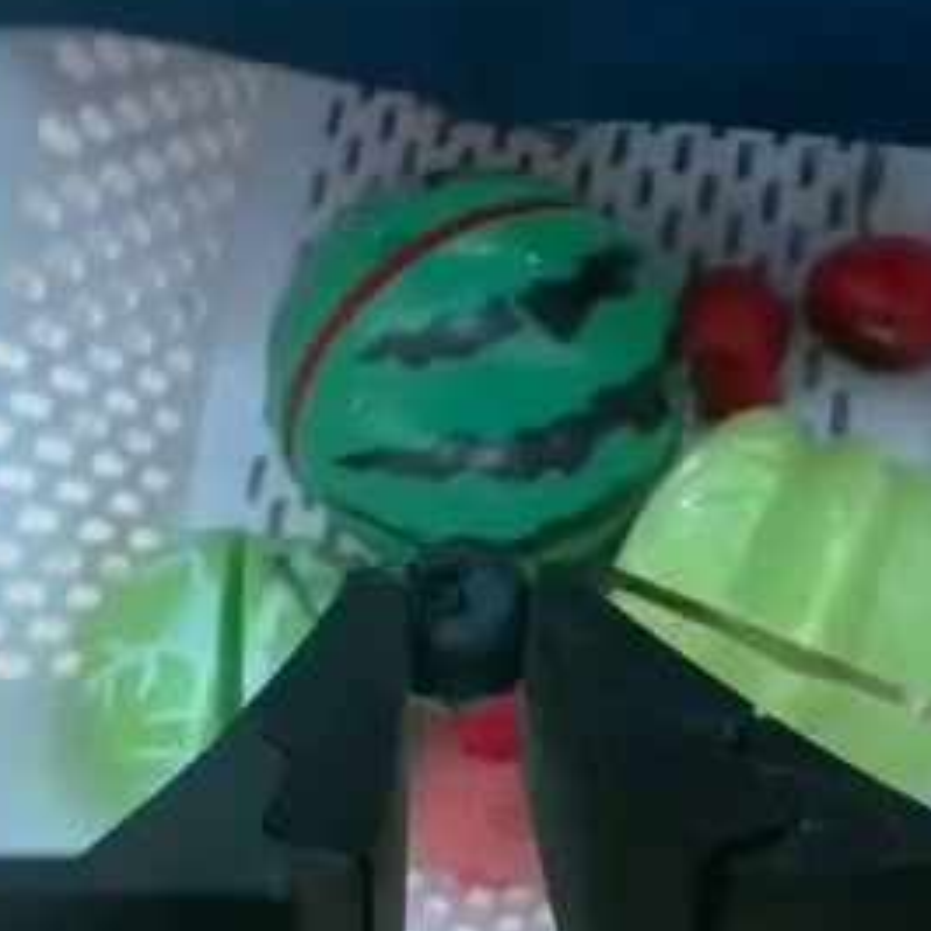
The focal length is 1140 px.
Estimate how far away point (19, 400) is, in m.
0.162
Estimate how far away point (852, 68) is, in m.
0.123
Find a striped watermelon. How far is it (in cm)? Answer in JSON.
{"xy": [474, 376], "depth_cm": 14.7}
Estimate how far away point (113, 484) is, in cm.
18.9
